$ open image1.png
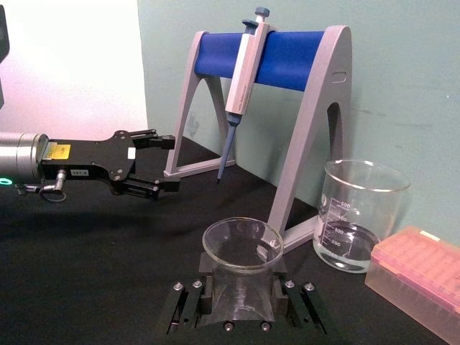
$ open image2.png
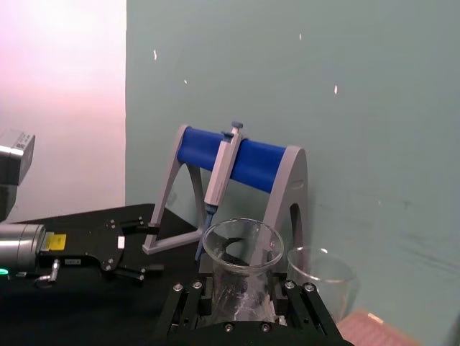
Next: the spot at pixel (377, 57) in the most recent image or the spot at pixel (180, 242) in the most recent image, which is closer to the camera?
The spot at pixel (377, 57) in the most recent image is closer.
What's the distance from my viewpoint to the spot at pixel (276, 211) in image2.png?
38.5cm or so.
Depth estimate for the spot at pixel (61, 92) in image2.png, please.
92.1cm or so.
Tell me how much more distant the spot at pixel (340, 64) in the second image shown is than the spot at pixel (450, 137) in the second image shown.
Around 9.4cm deeper.
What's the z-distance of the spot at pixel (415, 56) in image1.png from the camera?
It's about 32.3cm away.
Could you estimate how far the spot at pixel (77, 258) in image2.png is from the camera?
Looks like 35.1cm.
